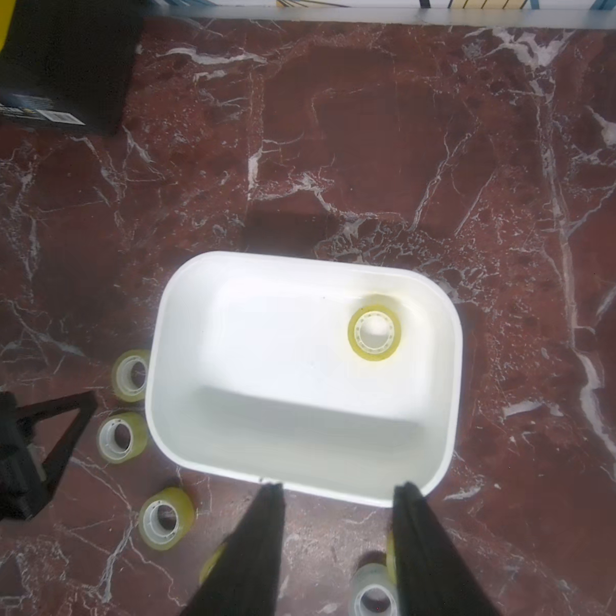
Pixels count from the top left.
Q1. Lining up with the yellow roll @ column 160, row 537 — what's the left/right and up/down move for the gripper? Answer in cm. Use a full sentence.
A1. To face the yellow roll @ column 160, row 537 head-on, the hand should translate 16.5 centimeters to the left and 23.9 centimeters down.

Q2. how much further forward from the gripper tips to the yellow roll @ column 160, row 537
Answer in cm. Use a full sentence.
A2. Moving straight along its axis, the tool tip reaches the level of the yellow roll @ column 160, row 537 after 13.4 centimeters.

